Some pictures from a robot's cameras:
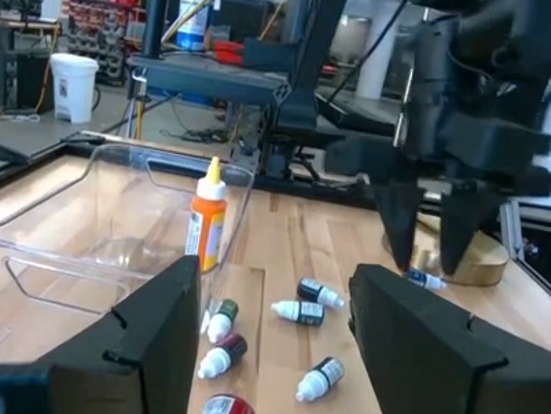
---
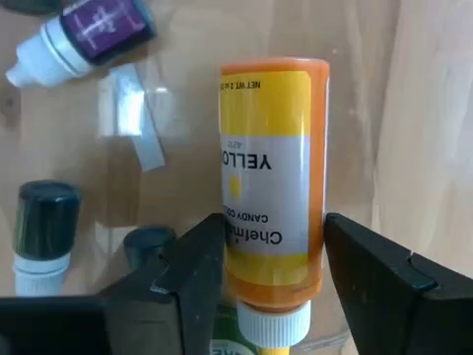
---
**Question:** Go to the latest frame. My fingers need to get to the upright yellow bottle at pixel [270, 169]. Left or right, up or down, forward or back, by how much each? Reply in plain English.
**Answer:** The hand-frame displacement from the fingertips to the upright yellow bottle at pixel [270, 169] is 5 mm to the left, 26 mm up and 10 mm back.

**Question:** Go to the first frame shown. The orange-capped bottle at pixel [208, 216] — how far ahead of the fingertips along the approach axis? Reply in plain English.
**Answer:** The fingertips would draw even with the orange-capped bottle at pixel [208, 216] after a forward move of 227 mm.

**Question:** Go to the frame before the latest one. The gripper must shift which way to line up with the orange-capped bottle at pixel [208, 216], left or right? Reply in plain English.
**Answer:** To reach the orange-capped bottle at pixel [208, 216], the hand has to go left.

